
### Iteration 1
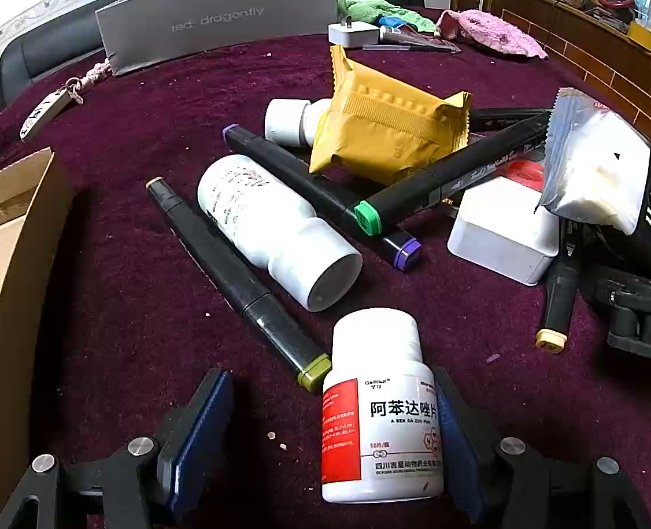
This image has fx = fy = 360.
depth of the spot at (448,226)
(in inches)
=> 6.6
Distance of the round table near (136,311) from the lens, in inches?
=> 5.4

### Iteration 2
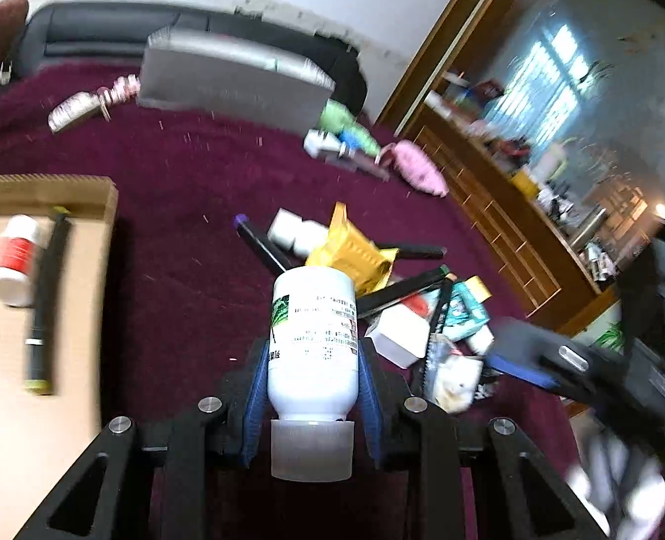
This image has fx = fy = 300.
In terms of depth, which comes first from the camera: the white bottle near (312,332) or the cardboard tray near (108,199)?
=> white bottle

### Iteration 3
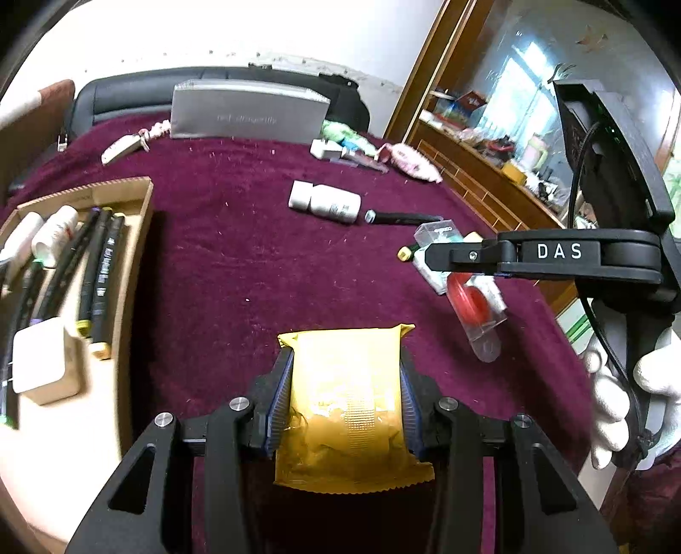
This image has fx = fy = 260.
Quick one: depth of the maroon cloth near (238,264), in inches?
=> 8.0
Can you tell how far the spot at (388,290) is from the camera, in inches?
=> 9.5
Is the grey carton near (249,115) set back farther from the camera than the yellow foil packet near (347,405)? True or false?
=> true

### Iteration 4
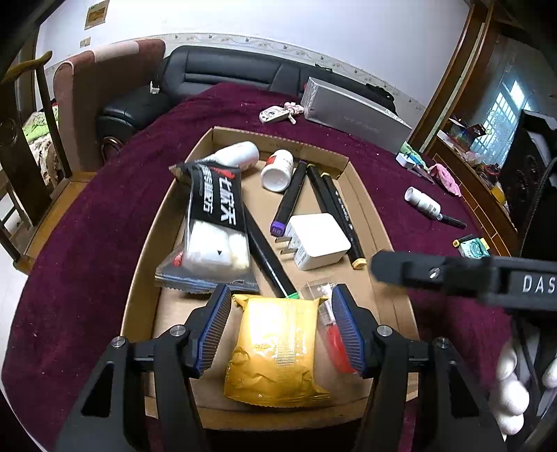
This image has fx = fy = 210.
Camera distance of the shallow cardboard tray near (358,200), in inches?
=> 9.9
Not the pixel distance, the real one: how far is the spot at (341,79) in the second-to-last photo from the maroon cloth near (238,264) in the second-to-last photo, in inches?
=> 63.4
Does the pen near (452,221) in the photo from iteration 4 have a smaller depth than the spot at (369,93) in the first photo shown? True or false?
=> false
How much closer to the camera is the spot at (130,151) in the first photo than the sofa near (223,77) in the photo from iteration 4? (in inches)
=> 33.8
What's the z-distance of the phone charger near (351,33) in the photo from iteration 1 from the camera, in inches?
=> 12.6
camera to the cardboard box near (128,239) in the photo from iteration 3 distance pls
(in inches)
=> 6.8
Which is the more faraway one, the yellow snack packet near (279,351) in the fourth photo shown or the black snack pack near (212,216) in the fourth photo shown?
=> black snack pack
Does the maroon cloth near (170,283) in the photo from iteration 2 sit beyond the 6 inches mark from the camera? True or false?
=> true
